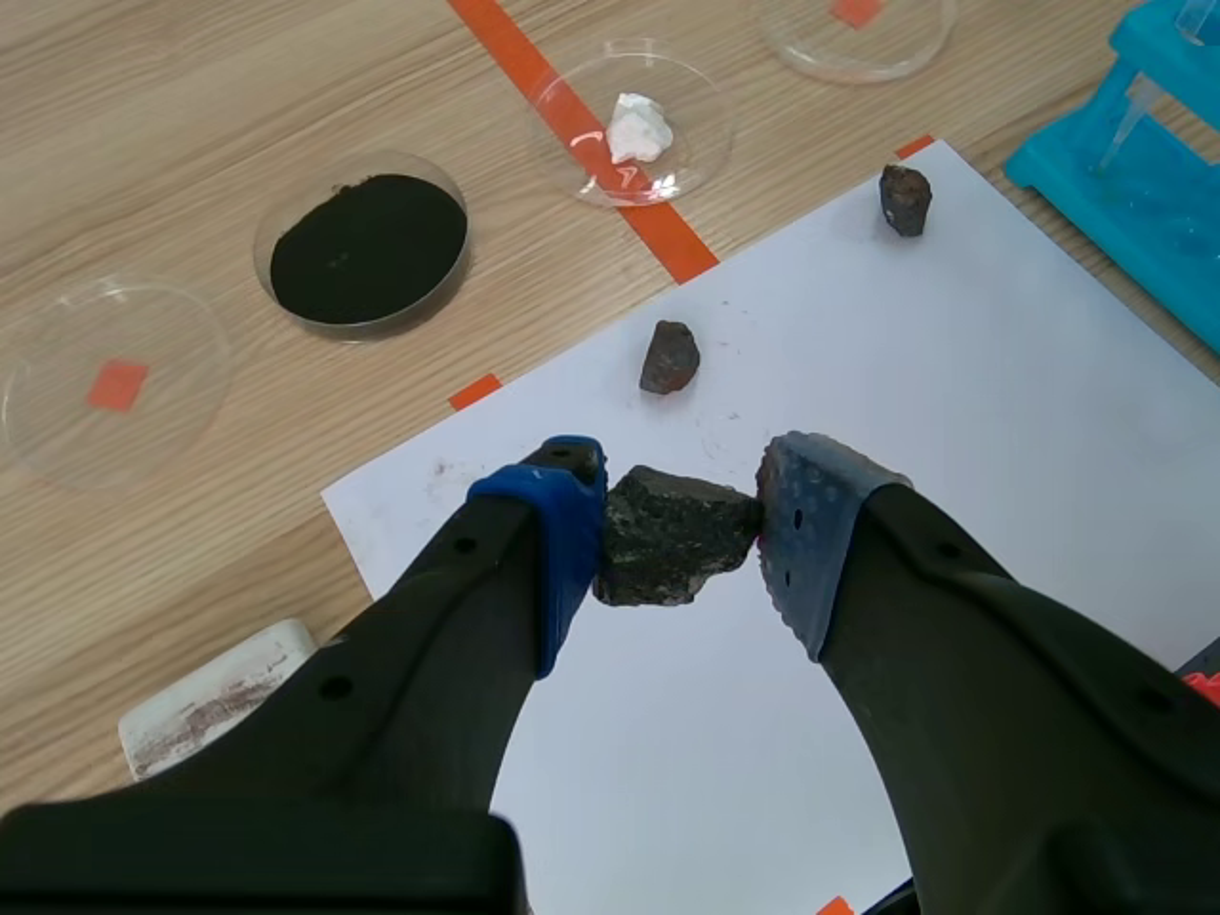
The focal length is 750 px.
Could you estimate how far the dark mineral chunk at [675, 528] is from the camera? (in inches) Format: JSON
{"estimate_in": 5.5}

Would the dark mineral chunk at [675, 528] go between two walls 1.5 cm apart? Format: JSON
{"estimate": false}

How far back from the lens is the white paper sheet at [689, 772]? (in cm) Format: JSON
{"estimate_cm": 22.9}

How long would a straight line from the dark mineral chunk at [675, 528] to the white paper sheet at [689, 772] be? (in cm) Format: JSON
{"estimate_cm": 12.2}

